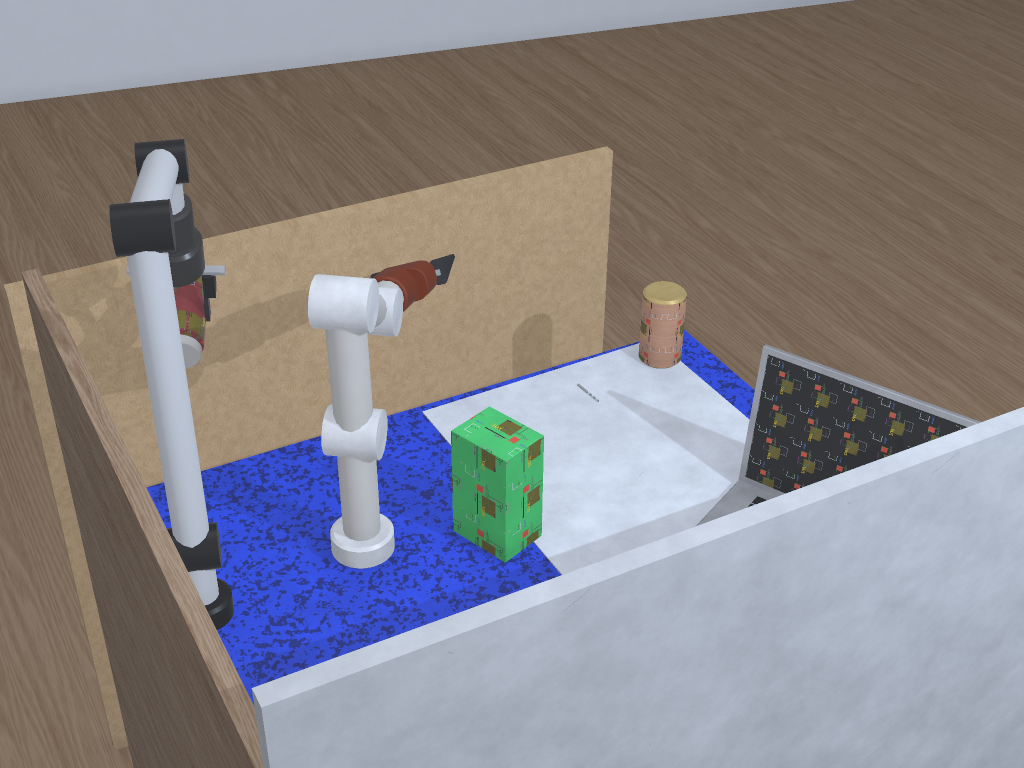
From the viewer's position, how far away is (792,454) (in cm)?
182.2

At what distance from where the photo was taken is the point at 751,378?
3438 mm

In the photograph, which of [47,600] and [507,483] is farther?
[47,600]

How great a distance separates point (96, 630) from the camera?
2.305 meters

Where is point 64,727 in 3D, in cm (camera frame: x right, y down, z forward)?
(-81.2, 62.3, 250.9)

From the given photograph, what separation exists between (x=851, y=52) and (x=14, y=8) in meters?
3.007

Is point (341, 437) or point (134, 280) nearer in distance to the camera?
point (134, 280)

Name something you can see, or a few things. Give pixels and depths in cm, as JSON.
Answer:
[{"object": "can", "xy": [662, 324], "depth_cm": 207.9}]

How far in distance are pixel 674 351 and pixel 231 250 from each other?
684 millimetres

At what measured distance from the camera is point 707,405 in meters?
2.051

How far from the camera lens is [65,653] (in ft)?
8.723

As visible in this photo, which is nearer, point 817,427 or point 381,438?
point 381,438

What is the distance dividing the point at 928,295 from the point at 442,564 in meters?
2.397

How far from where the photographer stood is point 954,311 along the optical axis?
3704 millimetres

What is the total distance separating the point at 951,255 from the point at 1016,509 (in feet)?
9.232

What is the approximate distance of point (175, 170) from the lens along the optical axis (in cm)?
163.1

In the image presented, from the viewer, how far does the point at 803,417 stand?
1791mm

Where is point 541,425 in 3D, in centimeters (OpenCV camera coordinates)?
(4.3, 6.0, 200.8)
